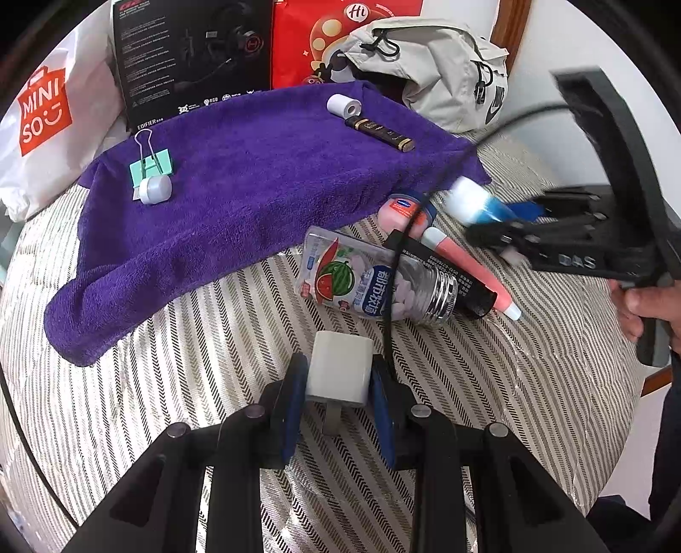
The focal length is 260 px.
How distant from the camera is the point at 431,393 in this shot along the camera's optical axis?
12.3 cm

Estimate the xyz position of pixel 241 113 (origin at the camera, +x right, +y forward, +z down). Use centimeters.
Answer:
(-10.7, 22.8, -20.5)

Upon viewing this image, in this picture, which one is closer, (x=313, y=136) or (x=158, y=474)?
(x=158, y=474)

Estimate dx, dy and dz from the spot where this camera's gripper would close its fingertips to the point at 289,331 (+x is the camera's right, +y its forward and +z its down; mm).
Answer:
(-24, 4, -16)

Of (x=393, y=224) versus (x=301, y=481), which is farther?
(x=393, y=224)

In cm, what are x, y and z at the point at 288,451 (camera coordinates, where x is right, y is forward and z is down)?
(-1.4, 6.6, 4.6)

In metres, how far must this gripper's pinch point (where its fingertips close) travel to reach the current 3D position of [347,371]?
0.030

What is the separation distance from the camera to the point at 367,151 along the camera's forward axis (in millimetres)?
225

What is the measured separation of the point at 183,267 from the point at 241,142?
169mm

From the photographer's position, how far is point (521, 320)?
6.03 inches

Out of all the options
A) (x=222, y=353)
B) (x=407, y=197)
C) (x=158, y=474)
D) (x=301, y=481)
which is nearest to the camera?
(x=158, y=474)

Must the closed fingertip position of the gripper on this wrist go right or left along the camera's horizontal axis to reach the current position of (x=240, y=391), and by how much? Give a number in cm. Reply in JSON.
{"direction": "left", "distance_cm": 4.7}

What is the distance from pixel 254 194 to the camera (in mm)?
178

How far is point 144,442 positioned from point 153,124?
37.9 centimetres

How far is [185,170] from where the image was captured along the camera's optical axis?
7.47 inches

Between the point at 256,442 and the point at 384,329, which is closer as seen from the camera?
the point at 256,442

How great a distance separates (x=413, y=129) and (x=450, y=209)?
126mm

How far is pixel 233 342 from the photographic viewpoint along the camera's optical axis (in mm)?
126

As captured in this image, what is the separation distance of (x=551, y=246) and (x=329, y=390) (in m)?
0.133

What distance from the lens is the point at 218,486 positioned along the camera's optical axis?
44mm

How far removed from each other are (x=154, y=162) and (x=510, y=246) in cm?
29.7

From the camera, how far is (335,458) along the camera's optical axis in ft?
0.341

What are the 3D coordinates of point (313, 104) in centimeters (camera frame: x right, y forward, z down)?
(-2.9, 26.1, -23.7)

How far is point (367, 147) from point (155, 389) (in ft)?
0.865

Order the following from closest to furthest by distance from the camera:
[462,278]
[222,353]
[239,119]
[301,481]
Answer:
[301,481] → [222,353] → [462,278] → [239,119]

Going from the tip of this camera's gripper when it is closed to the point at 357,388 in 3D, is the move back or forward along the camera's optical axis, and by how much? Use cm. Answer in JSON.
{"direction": "back", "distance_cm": 3.3}

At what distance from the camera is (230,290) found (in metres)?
0.142
